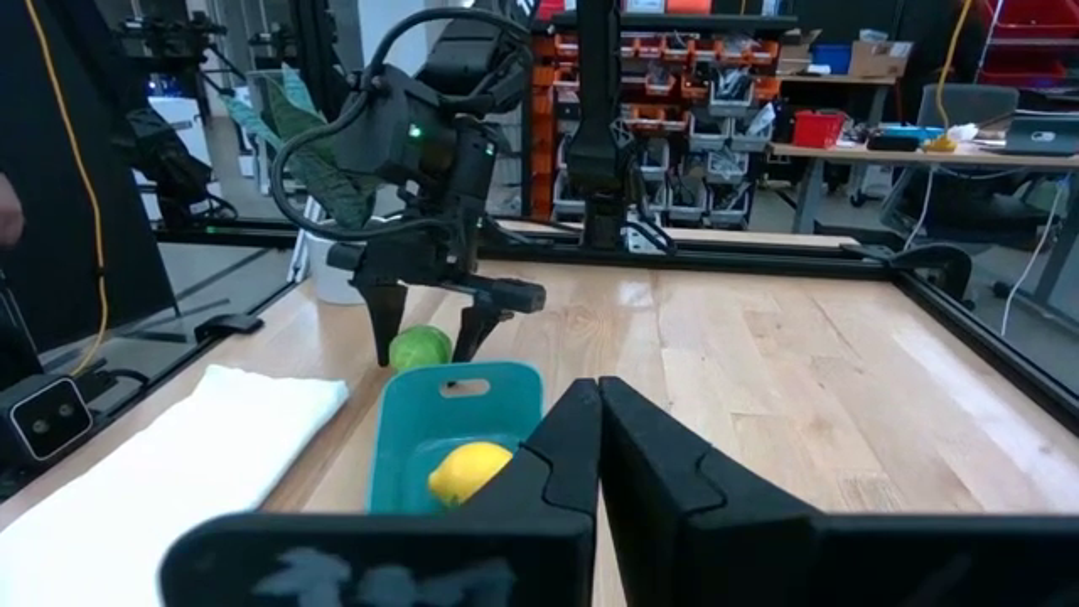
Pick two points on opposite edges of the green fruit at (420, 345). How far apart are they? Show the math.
Actual span ≈ 5.2 cm
Endpoints: (390, 351), (451, 341)
Apparent span = √((451 − 390)² + (351 − 341)²) = 62 px
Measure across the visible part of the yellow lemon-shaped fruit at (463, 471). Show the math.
Actual span ≈ 4.4 cm
Endpoints: (439, 497), (492, 443)
Apparent span = √((492 − 439)² + (497 − 443)²) = 76 px
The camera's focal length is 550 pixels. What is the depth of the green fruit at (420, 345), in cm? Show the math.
Depth = focal length × actual span ÷ apparent span = 550 × 5.2 ÷ 62 = 46.1 cm
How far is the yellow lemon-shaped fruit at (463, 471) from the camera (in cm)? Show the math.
Depth = focal length × actual span ÷ apparent span = 550 × 4.4 ÷ 76 = 31.8 cm
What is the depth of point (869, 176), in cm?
350.5
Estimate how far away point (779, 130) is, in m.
2.250
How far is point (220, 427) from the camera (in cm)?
39.1
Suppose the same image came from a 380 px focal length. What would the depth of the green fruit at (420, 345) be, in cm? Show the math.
Depth = focal length × actual span ÷ apparent span = 380 × 5.2 ÷ 62 = 31.9 cm
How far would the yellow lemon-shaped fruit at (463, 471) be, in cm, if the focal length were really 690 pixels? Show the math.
Depth = focal length × actual span ÷ apparent span = 690 × 4.4 ÷ 76 = 39.9 cm
